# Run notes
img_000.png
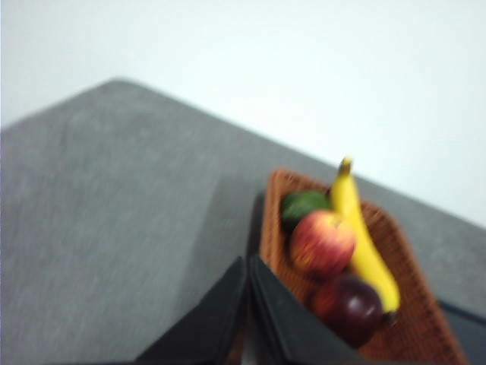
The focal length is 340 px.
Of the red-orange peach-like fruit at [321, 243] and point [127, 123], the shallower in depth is the red-orange peach-like fruit at [321, 243].
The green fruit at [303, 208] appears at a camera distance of 0.42 m.
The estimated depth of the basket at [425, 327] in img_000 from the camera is 0.34 m.
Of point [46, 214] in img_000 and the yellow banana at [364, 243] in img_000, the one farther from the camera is the yellow banana at [364, 243] in img_000.
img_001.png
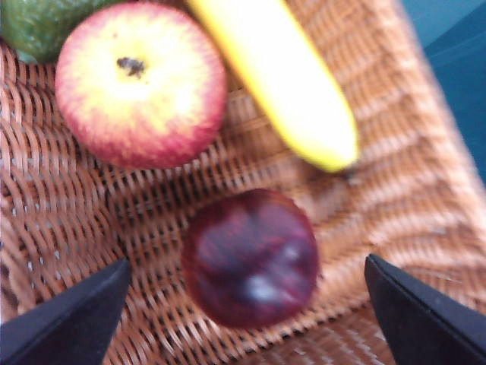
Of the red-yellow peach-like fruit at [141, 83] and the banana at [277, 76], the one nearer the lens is the red-yellow peach-like fruit.
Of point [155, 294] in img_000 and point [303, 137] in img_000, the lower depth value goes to point [155, 294] in img_000.
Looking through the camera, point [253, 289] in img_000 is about 0.11 m away.
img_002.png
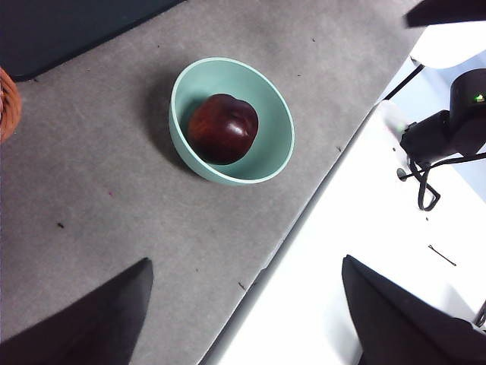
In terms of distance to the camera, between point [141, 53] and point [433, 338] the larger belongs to point [141, 53].
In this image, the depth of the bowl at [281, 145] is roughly 0.34 m.
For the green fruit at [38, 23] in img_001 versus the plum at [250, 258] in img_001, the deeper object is the green fruit.
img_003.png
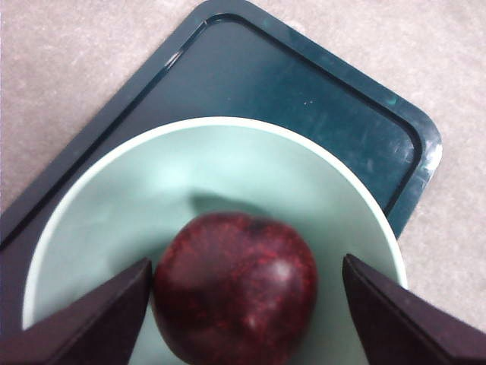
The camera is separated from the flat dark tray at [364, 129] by 0.19 m.
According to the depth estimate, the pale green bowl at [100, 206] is 0.13 m from the camera.
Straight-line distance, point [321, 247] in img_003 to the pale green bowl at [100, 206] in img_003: 0.09 m.
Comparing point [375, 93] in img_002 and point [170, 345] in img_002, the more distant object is point [375, 93] in img_002.
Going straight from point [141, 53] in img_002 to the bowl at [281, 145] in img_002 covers 0.16 m.
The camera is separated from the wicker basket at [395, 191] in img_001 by 0.17 m.
